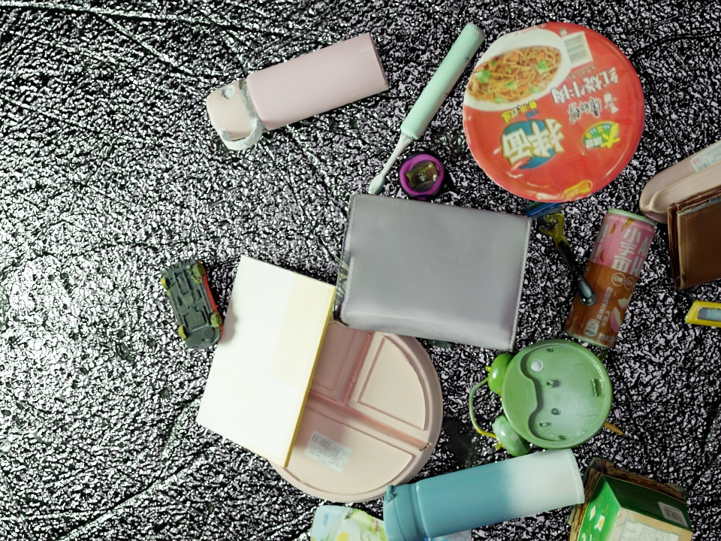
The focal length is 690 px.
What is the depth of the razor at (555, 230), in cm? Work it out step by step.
Edge pixels: (533, 202), (595, 301)
Physical size parallel to the image plane ≈ 12.9 cm
Apparent size = √((595 - 533)² + (301 - 202)²) = 117 px
Depth = focal length · physical size / apparent size = 690 · 12.9 / 117 = 76.1 cm
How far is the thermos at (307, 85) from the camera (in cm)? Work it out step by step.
Edge pixels: (212, 125), (378, 55)
Physical size parallel to the image plane ≈ 20.2 cm
Apparent size = √((378 - 212)² + (125 - 55)²) = 180 px
Depth = focal length · physical size / apparent size = 690 · 20.2 / 180 = 77.4 cm
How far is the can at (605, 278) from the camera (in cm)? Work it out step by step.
Edge pixels: (633, 213), (585, 342)
Physical size parallel to the image plane ≈ 15.1 cm
Apparent size = √((633 - 585)² + (342 - 213)²) = 138 px
Depth = focal length · physical size / apparent size = 690 · 15.1 / 138 = 75.5 cm
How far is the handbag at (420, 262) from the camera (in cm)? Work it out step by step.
Edge pixels: (340, 257), (522, 285)
Physical size parallel to the image plane ≈ 19.9 cm
Apparent size = √((522 - 340)² + (285 - 257)²) = 184 px
Depth = focal length · physical size / apparent size = 690 · 19.9 / 184 = 74.6 cm
